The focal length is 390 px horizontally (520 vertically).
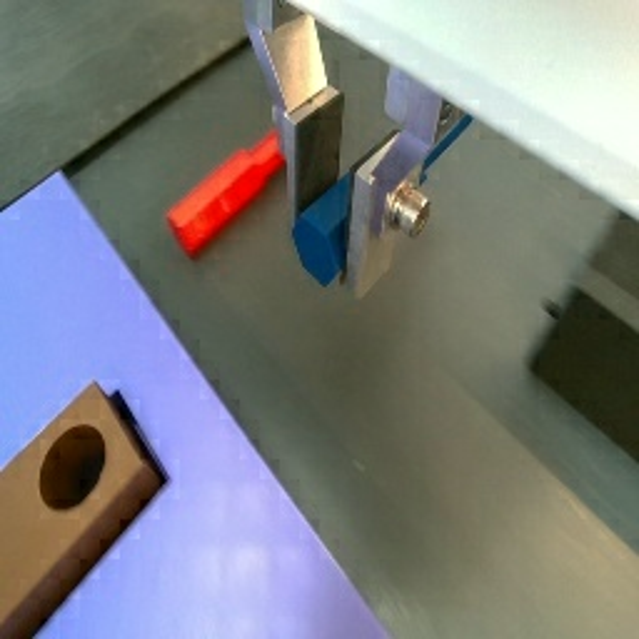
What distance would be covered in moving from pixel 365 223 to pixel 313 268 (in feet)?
0.12

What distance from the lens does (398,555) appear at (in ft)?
0.51

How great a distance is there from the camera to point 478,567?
0.502ft

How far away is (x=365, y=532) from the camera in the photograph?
16.0 centimetres

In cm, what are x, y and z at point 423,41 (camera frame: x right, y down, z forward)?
(2.0, -3.8, 6.9)

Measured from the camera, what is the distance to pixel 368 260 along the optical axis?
0.14 meters

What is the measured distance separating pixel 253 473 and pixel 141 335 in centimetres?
5.9

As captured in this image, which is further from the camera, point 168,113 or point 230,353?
point 168,113

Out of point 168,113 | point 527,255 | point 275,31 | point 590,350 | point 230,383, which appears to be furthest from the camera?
point 168,113

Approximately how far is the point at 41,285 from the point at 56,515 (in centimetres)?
7.9

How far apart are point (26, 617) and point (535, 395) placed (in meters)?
0.20

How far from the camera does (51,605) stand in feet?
0.35

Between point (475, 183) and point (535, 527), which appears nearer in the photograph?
point (535, 527)

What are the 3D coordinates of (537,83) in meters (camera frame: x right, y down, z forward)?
(0.035, -0.028, 0.061)

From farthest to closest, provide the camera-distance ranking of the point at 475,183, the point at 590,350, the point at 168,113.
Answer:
the point at 168,113 > the point at 475,183 > the point at 590,350

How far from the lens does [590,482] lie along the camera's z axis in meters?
0.16

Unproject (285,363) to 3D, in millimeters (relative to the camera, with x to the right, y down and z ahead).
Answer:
(-13, 15, 195)

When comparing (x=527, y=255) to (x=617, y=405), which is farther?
(x=527, y=255)

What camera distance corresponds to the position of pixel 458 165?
24.8cm

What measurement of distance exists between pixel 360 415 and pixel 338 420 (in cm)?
1.1

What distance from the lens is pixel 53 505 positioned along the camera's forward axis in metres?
0.11

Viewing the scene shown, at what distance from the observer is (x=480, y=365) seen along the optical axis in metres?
0.19

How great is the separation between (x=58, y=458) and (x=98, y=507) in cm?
2.3
